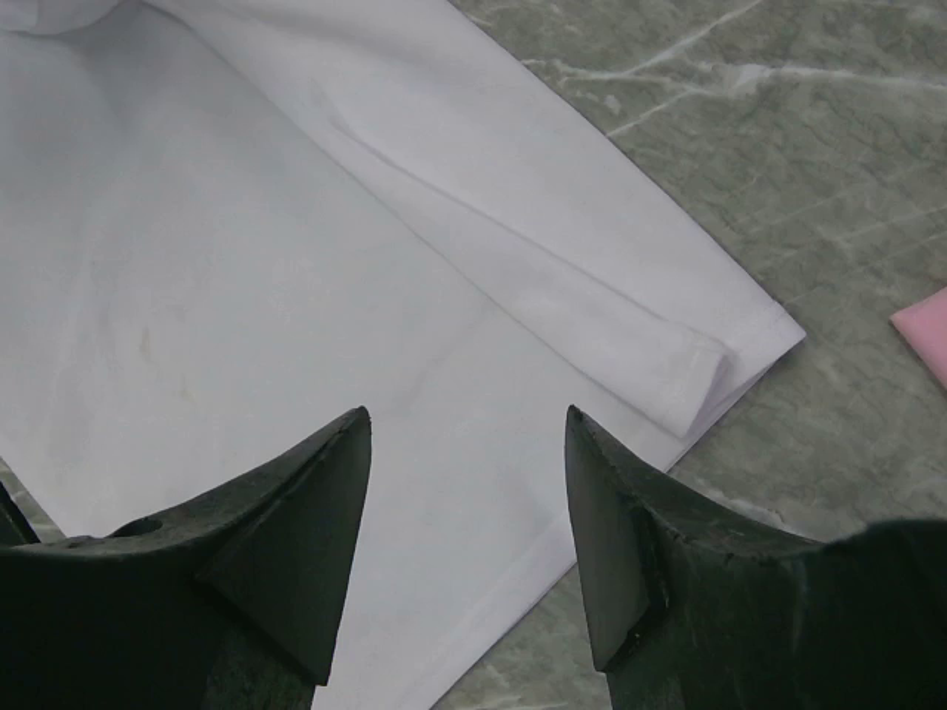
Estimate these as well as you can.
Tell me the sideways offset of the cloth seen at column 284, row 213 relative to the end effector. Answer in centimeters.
9.6 centimeters to the left.
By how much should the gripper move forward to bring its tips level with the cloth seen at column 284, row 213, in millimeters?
157 millimeters.
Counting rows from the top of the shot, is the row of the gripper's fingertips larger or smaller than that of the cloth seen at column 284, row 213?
Larger.
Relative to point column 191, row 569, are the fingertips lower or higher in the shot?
Higher.
